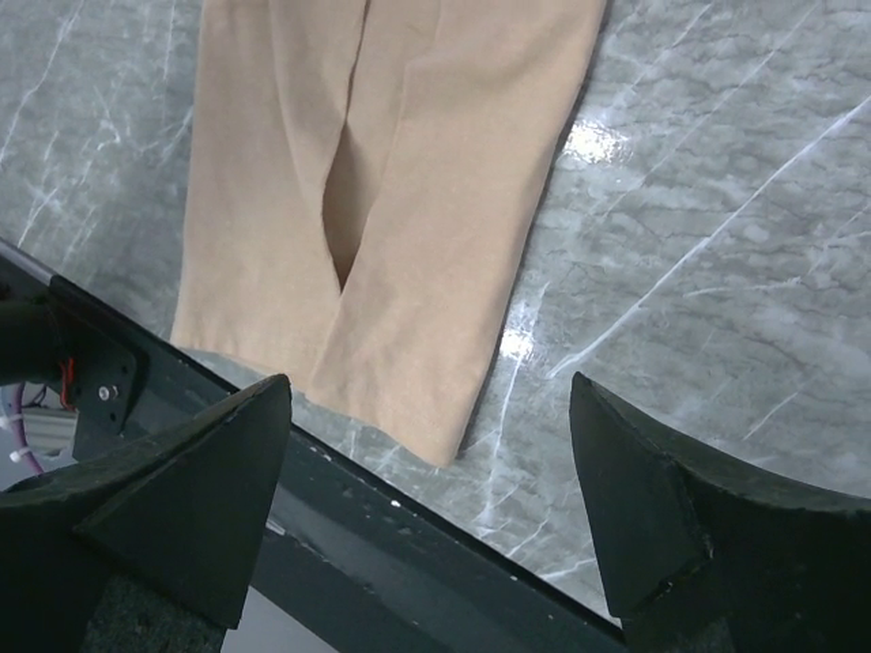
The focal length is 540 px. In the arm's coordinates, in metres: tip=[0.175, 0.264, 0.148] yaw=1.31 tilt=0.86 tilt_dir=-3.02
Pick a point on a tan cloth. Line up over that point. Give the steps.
Tan cloth: at (376, 135)
Spot straight below the gripper: (545, 336)
Offset right in the picture ≈ -0.097 m
Offset up in the picture ≈ 0.110 m
Picture right, in the arm's axes = (cos(yaw), sin(yaw)) = (cos(1.31), sin(1.31)) = (0.258, 0.966)
Picture up, in the arm's axes = (-sin(yaw), cos(yaw)) = (-0.966, 0.258)
Move = offset right · picture right + offset up · picture up = -0.097 · (0.258, 0.966) + 0.110 · (-0.966, 0.258) = (-0.131, -0.065) m
Target = tip + move = (0.175, 0.264) + (-0.131, -0.065) = (0.044, 0.199) m
Distance to move = √((-0.131)² + (-0.065)²) = 0.146 m
Lined up to begin with (within 0.02 m)? 0.146 ≥ 0.02, so no
